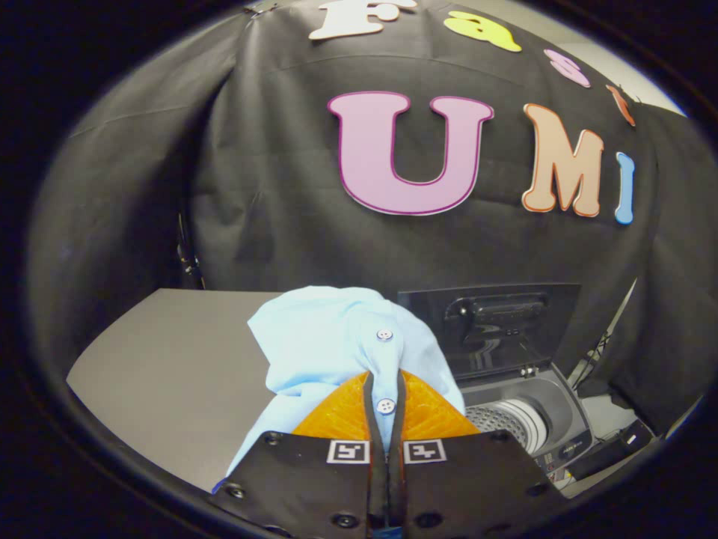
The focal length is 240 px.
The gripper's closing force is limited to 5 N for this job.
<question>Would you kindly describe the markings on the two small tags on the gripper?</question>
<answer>Black-and-white square fiducial patterns</answer>
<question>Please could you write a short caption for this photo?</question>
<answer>Gripper holding a light blue shirt</answer>
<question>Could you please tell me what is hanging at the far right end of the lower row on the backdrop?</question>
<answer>It is a blue cut-out letter I.</answer>
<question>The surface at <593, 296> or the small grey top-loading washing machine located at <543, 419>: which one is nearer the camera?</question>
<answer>small grey top-loading washing machine located at <543, 419></answer>
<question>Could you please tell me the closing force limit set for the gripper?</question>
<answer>The closing force limit is 5 N.</answer>
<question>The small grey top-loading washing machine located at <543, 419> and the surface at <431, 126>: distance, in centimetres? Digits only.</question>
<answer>72.5</answer>
